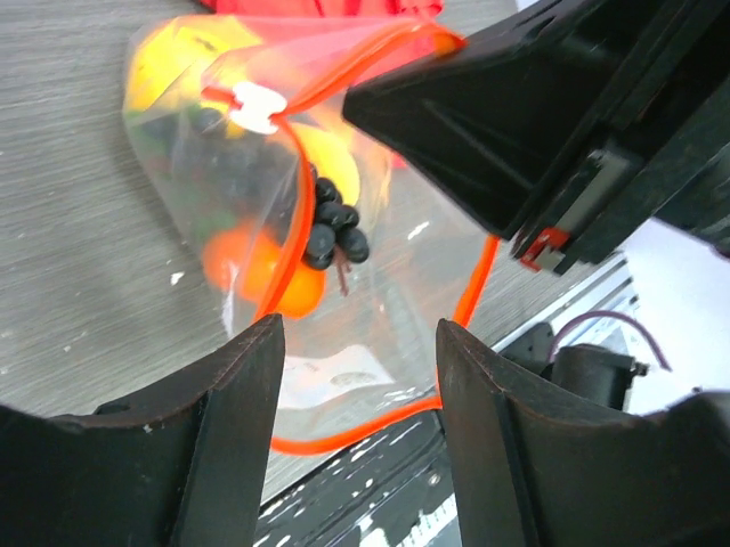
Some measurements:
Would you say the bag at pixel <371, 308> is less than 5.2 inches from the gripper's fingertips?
No
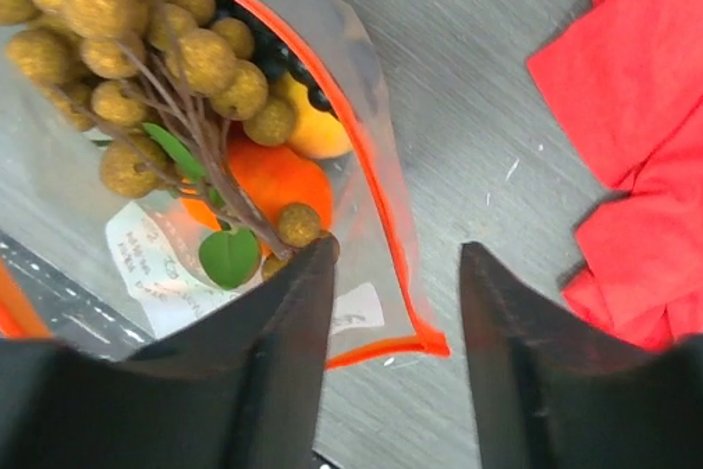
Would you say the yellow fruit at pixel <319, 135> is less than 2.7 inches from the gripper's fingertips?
No
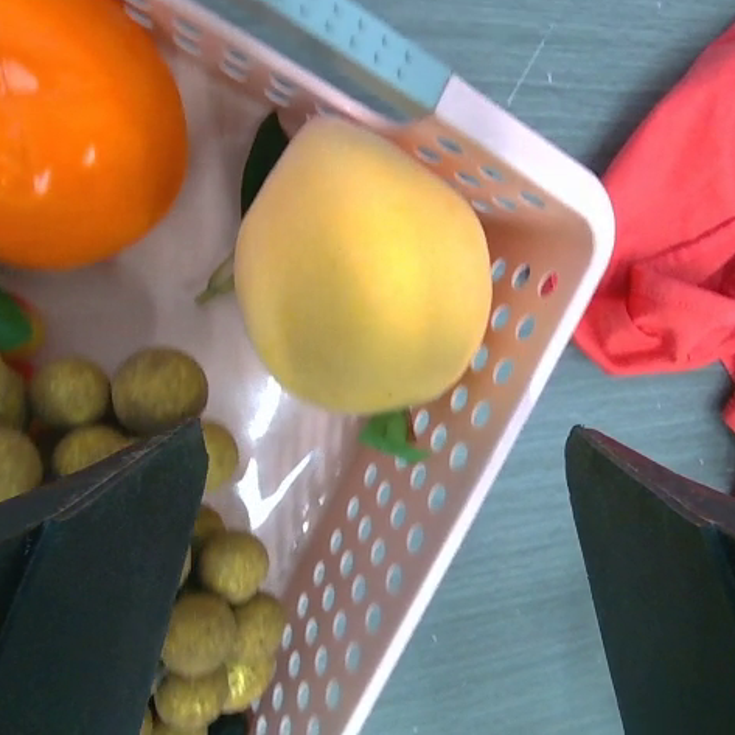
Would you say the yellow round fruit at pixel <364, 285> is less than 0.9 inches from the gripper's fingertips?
No
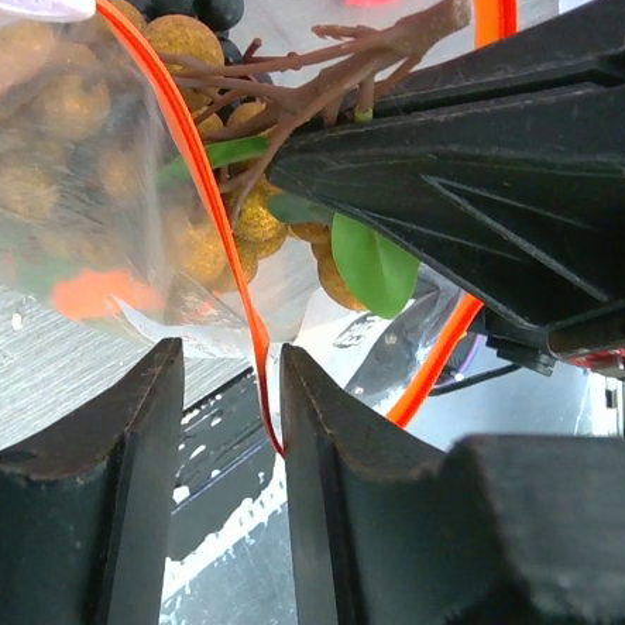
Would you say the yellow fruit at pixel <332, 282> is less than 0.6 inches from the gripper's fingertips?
No
